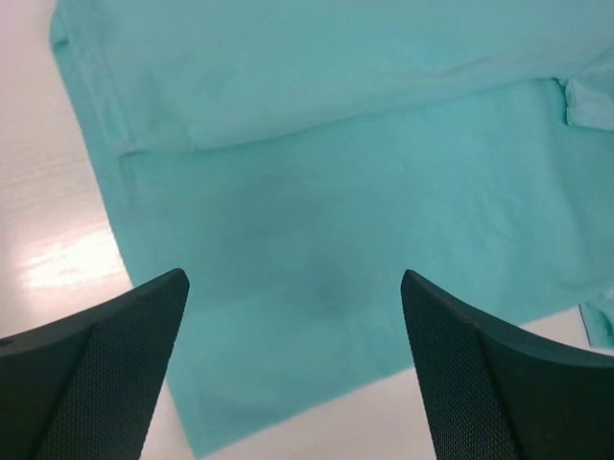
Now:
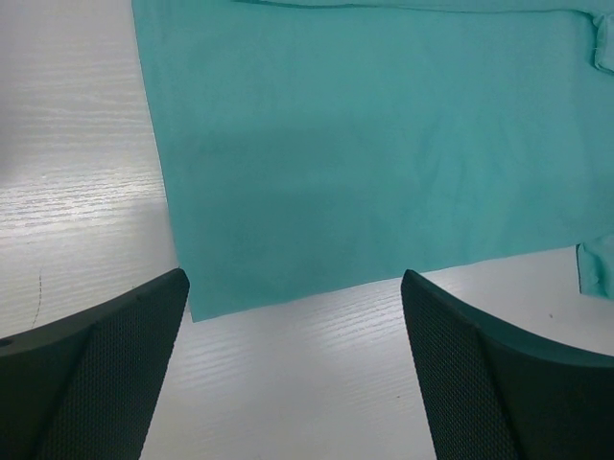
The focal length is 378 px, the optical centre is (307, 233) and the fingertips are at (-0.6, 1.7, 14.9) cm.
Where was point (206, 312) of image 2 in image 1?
[207, 448]
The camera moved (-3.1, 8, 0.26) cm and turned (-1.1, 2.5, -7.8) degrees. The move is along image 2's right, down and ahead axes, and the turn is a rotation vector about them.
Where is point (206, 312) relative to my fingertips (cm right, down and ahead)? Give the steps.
Match in image 1: (207, 448)
Lens distortion: small
Without the rotation = (207, 448) rotated by (1.1, -2.5, 7.8) degrees = (162, 425)
Shift in y = 425 - 312 = 113 px
Pixels from centre = 425 - 233 = 192 px
Depth = (focal length * move down - pixels from centre * move ahead) / shift = (378 * 8 - 192 * 0.26) / 113 = (3024 - 49.92) / 113 = 2974.08 / 113 = 26.3 cm
Right of the camera = (x - centre x) * depth / focal length = (206 - 307) * 26.3 / 378 = -7.0 cm
Down from the camera = (y - centre y) * depth / focal length = (312 - 233) * 26.3 / 378 = 5.5 cm
From the fingertips = (right, down, depth) - fingertips = (-7.0, 5.5, 26.3) - (-0.6, 1.7, 14.9) = (-6.4, 3.8, 11.4) cm
Would closing now pinch that exact spot? no
